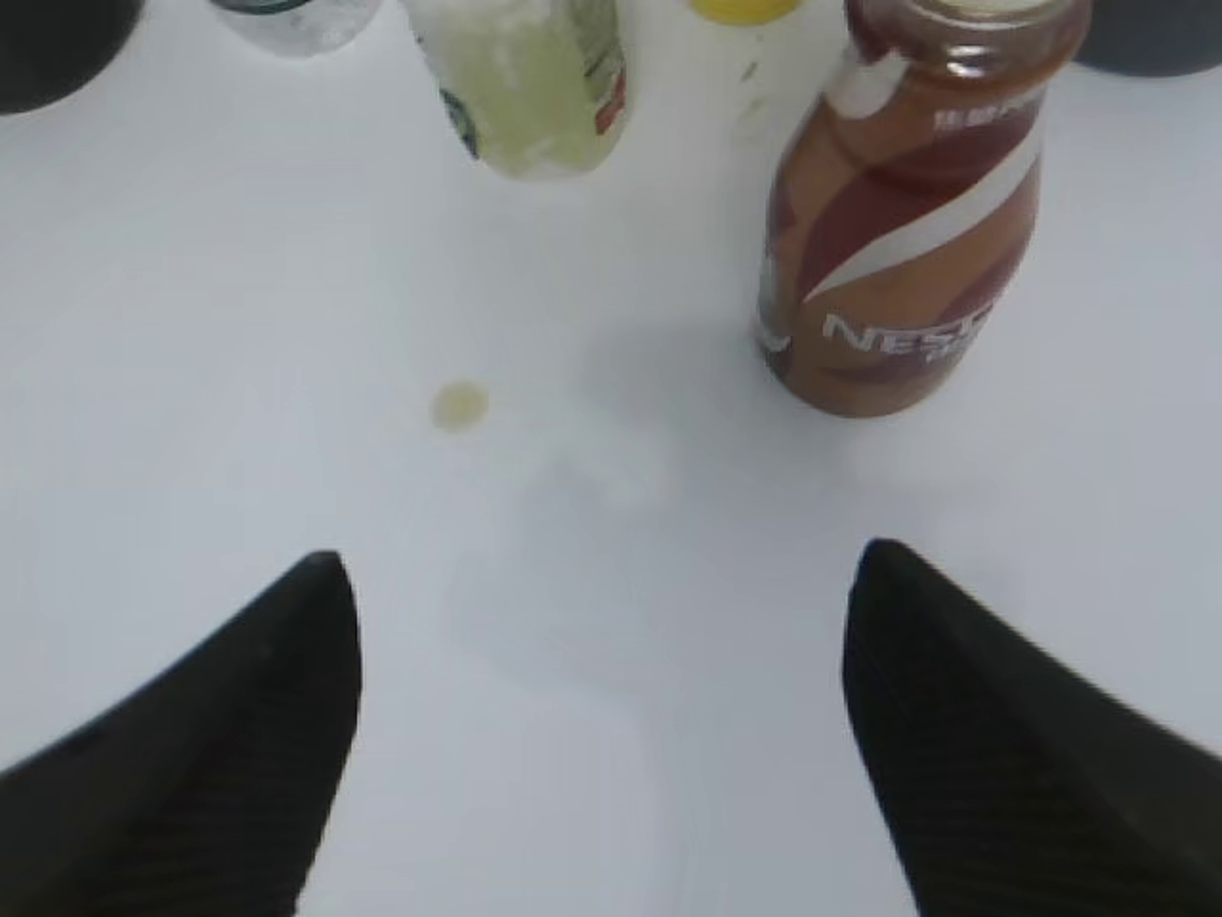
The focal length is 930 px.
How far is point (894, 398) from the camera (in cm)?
24.4
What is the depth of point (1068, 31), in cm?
14.4
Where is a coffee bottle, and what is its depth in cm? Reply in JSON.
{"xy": [915, 213], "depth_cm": 17.2}
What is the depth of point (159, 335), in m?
0.291
